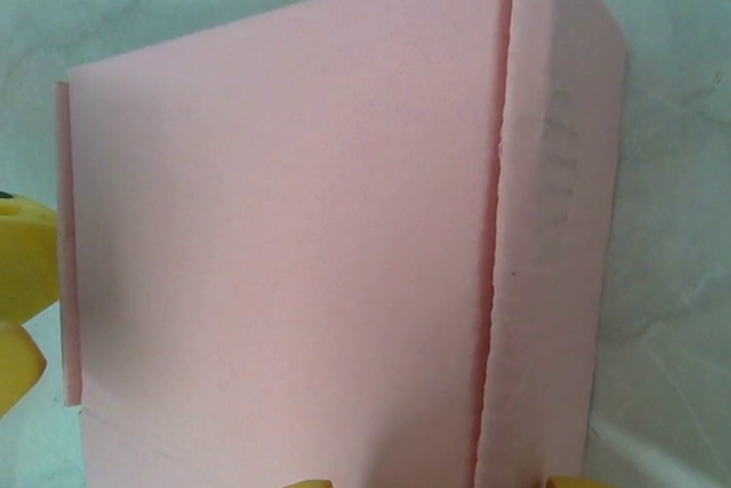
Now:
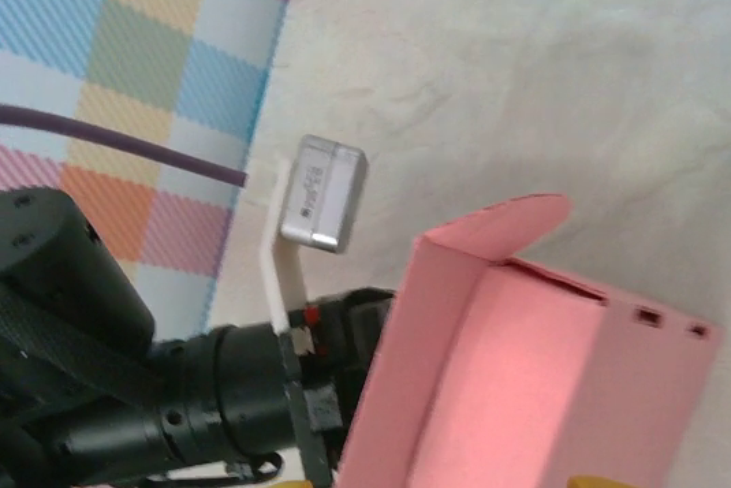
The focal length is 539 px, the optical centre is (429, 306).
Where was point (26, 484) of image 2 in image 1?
out of view
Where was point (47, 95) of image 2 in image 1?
out of view
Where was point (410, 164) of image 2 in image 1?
out of view
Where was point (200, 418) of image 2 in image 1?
out of view
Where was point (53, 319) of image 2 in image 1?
out of view
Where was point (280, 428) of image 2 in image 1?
out of view
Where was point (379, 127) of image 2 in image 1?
out of view
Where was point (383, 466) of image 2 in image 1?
moved
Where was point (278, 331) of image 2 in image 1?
out of view
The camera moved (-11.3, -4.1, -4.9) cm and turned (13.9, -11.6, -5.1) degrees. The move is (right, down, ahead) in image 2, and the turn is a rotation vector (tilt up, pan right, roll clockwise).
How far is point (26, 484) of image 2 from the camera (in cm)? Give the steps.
Same point in image 1: out of view, so can't triangulate
Depth by eye ≈ 19.8 cm
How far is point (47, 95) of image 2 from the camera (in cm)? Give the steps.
Same point in image 1: out of view, so can't triangulate
Depth by eye ≈ 52.2 cm
